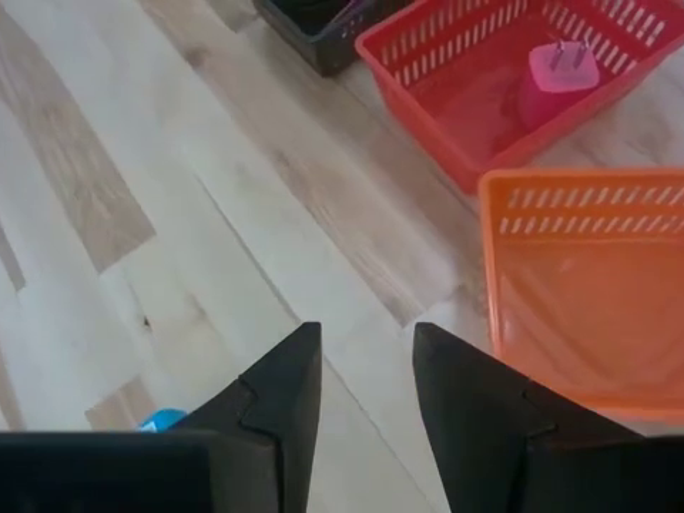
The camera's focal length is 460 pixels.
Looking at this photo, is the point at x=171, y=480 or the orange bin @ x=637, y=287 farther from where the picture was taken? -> the orange bin @ x=637, y=287
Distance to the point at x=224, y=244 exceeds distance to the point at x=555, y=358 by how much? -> about 0.048 m
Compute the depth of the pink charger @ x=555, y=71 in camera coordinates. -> about 0.268 m
